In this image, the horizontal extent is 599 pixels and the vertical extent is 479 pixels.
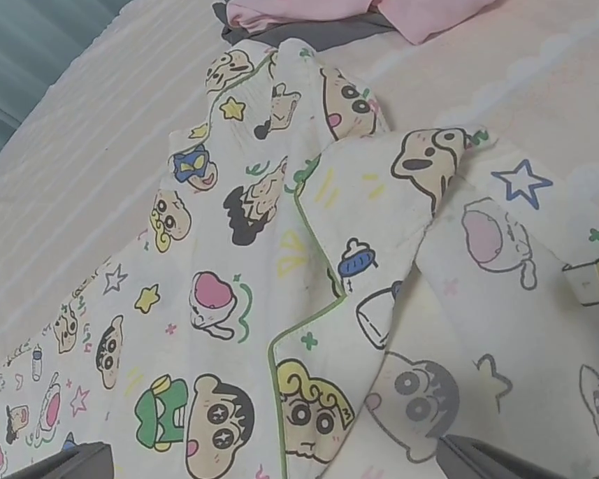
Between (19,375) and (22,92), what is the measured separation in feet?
4.445

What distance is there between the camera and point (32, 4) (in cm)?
95.9

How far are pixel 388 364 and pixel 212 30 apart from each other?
1.510ft

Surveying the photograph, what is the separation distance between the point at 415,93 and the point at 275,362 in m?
0.184

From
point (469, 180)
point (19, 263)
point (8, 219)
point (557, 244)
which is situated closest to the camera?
point (557, 244)

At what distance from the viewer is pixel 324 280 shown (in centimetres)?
18.3

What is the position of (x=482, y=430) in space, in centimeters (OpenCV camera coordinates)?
(7.6, 7.5, 12.8)

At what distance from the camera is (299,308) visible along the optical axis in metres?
0.176

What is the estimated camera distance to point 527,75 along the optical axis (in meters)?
0.189

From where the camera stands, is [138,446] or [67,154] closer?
[138,446]

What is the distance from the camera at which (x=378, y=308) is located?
15.5cm

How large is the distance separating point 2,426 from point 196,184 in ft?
1.168

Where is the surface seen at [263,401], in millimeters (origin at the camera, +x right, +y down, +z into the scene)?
(-17, 81, 170)

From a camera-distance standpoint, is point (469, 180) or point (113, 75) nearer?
point (469, 180)

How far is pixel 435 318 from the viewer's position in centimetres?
15.8

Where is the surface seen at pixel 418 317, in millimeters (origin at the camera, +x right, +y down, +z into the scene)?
(55, 35, 161)

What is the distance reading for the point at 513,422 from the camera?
110 millimetres

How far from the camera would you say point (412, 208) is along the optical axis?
0.511 ft

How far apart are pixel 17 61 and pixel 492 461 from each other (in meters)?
1.653

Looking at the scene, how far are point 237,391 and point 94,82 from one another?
2.408 ft

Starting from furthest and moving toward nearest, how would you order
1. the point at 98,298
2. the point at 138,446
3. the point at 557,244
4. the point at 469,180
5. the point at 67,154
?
1. the point at 67,154
2. the point at 98,298
3. the point at 138,446
4. the point at 469,180
5. the point at 557,244

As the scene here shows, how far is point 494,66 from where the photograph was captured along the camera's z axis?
20.3 centimetres

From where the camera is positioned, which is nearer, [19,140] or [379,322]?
[379,322]
